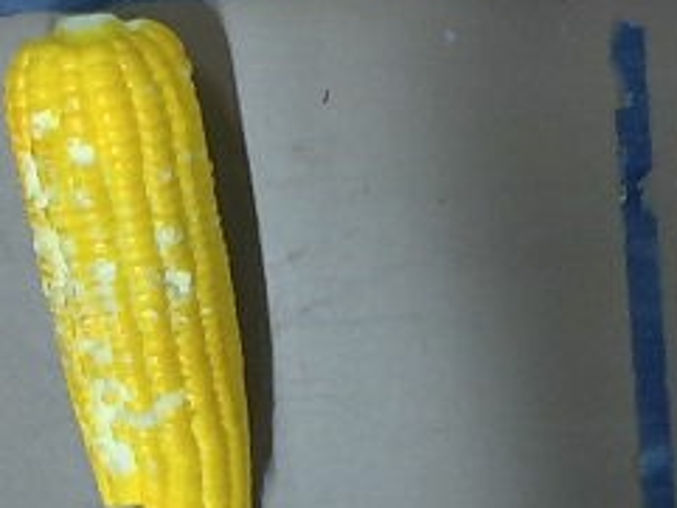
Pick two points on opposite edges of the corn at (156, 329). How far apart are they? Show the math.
Actual span: about 4.6 cm
Opposite edges: (59, 350), (235, 313)
Apparent span = sqrt((235 - 59)^2 + (350 - 313)^2) = 180 px
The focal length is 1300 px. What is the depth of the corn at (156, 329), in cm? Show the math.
Distance = focal length * actual span / apparent span = 1300 * 4.6 / 180 = 33.2 cm
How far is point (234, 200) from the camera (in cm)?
37.8
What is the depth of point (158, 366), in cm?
33.7
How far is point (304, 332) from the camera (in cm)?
38.6
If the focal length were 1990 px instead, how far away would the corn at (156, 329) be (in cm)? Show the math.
Distance = focal length * actual span / apparent span = 1990 * 4.6 / 180 = 50.9 cm
